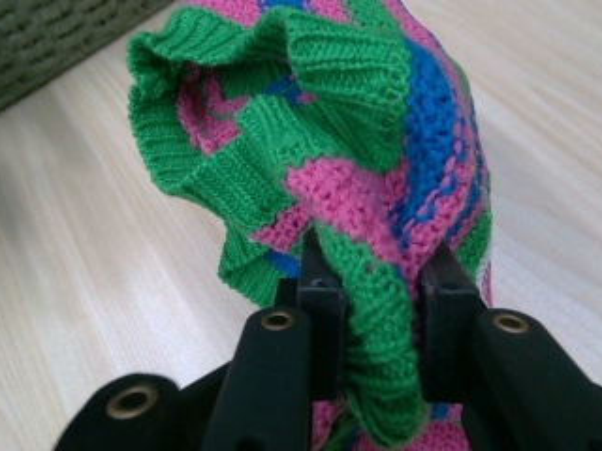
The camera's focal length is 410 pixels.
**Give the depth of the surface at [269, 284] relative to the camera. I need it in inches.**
Somewhere near 5.1 inches.

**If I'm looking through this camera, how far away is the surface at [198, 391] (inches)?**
It's about 2.6 inches away.

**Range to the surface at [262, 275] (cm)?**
Estimated at 13.3 centimetres.

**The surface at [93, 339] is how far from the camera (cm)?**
Depth: 23.6 centimetres.

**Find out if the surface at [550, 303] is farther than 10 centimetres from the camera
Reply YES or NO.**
YES

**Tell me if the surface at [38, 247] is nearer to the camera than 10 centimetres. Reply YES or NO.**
NO

